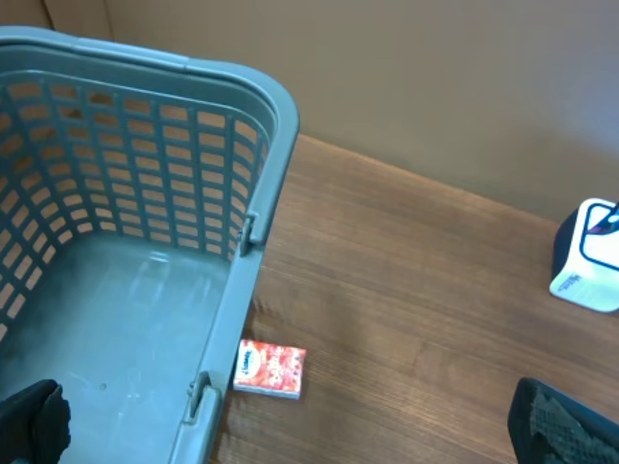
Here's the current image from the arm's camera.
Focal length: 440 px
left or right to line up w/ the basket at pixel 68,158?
Pretty sure it's left.
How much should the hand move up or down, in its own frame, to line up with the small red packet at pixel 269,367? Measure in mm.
It's 256 mm down in the gripper's frame.
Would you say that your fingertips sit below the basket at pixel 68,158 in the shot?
Yes.
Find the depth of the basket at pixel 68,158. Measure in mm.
I'd estimate 457 mm.
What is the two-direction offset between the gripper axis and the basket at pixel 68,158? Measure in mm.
The gripper should go 230 mm to the left and 47 mm down.
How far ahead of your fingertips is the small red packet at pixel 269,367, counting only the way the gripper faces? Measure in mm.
I'd say 302 mm.
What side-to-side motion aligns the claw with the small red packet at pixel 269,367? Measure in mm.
Maybe 23 mm to the left.
